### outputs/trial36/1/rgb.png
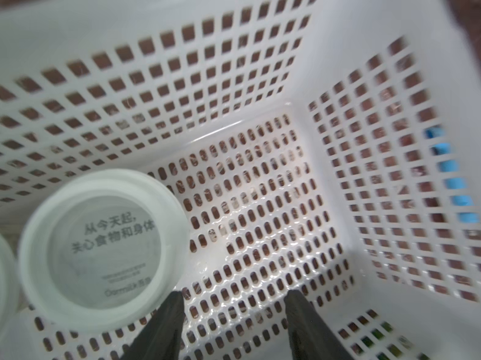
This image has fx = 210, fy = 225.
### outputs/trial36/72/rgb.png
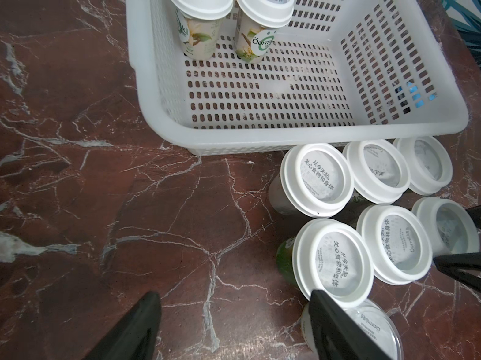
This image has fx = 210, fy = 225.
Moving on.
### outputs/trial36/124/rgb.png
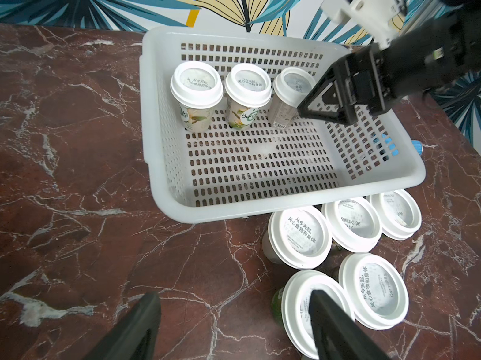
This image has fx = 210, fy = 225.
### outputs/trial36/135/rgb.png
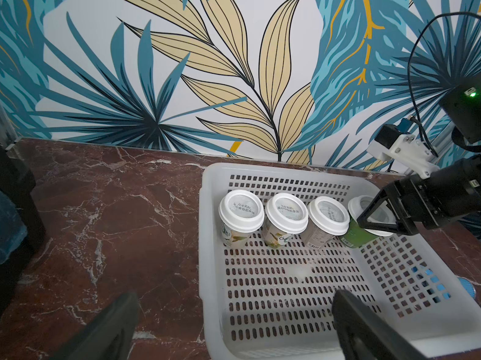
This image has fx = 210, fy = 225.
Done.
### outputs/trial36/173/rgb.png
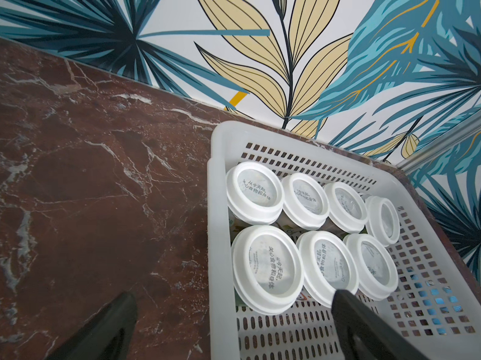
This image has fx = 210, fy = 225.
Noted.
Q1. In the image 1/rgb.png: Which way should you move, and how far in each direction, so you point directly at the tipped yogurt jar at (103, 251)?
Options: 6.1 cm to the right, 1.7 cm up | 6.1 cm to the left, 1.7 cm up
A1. 6.1 cm to the left, 1.7 cm up

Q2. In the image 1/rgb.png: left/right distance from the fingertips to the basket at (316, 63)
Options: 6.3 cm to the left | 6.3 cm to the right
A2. 6.3 cm to the right

